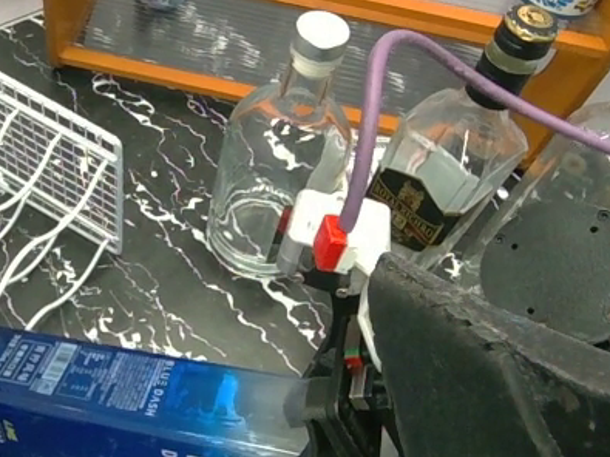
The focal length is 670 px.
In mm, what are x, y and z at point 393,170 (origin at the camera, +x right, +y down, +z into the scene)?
(56, -39, 459)

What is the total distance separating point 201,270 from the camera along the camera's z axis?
1.837 ft

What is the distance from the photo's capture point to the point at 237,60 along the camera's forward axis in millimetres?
713

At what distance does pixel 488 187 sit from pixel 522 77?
3.14 inches

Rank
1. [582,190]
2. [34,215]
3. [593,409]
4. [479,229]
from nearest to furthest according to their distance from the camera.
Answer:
[593,409], [582,190], [34,215], [479,229]

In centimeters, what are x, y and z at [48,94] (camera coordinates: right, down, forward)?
(-25.5, -13.3, 62.9)

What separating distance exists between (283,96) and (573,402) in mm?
380

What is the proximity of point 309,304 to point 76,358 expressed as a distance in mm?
216

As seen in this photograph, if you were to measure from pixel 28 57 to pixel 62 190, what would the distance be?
193 millimetres

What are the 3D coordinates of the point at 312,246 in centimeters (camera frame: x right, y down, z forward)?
(0.2, 0.7, 29.9)

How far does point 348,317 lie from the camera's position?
33.4cm

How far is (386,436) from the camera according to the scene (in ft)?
1.08

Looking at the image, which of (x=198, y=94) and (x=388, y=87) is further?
(x=388, y=87)

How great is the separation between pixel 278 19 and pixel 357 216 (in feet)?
1.71

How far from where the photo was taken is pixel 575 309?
0.25 meters

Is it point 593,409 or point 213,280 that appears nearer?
point 593,409

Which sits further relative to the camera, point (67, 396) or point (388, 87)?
point (388, 87)

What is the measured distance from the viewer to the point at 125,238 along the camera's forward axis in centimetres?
55.9

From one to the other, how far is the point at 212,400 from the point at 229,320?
0.15 meters

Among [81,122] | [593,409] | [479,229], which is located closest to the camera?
[593,409]

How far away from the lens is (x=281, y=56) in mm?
731

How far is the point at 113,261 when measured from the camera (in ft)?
1.79

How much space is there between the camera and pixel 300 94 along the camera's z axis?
433 mm
